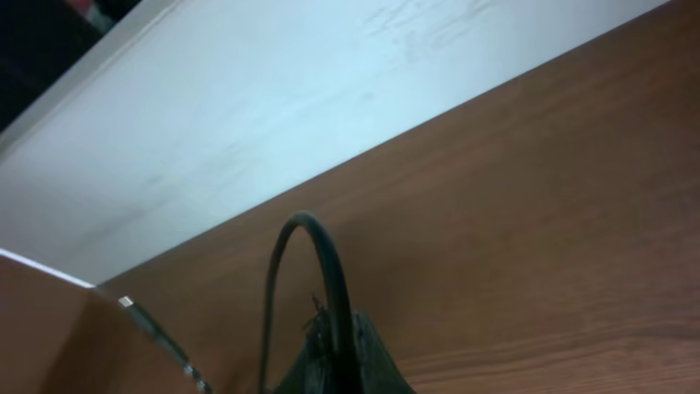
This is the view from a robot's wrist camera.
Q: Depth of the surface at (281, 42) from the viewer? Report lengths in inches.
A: Approx. 20.6 in
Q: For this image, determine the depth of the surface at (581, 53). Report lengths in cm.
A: Approx. 52.7 cm
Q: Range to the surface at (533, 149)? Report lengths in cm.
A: Approx. 47.5 cm
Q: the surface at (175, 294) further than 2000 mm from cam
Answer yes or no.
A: No
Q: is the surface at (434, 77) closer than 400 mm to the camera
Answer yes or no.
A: No
